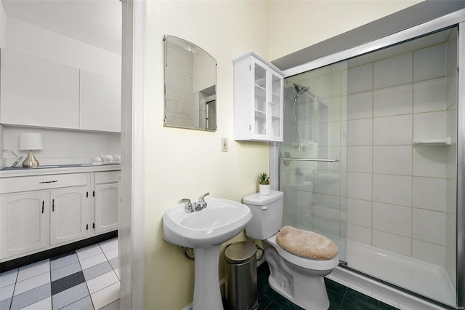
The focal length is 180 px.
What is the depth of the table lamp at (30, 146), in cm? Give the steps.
Edge pixels: (30, 132), (30, 168)
True size ~ 39.1 cm
Size in the image = 168 - 132 = 36 px
Depth = focal length * true size / size in the image = 180 * 39.1 / 36 = 195.5 cm
